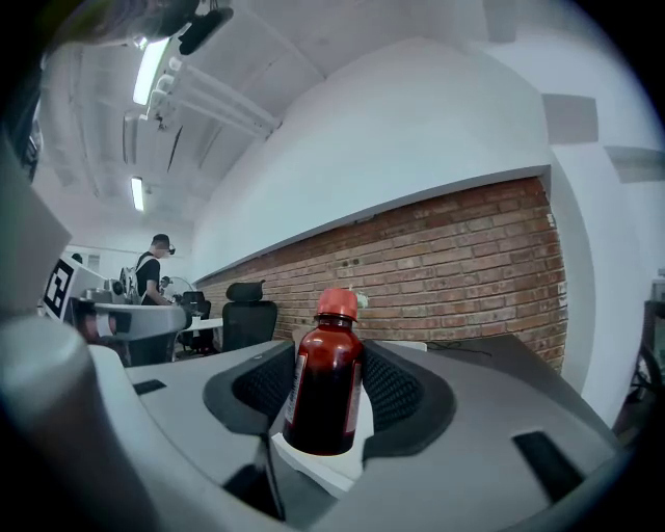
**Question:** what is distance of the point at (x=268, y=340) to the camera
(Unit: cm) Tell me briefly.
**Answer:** The point at (x=268, y=340) lies at roughly 94.4 centimeters from the camera.

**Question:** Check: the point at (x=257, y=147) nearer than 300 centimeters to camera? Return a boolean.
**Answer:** true

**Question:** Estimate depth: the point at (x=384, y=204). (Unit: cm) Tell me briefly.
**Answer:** Along the camera's viewing axis, the point at (x=384, y=204) is 71.2 centimeters out.

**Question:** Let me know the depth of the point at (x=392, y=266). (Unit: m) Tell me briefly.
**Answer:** The point at (x=392, y=266) appears at a camera distance of 0.791 meters.

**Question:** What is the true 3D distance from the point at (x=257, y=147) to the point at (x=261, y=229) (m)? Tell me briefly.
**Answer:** The Euclidean distance from the point at (x=257, y=147) to the point at (x=261, y=229) measures 1.308 meters.

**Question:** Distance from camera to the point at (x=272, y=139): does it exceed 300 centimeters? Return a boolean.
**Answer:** false

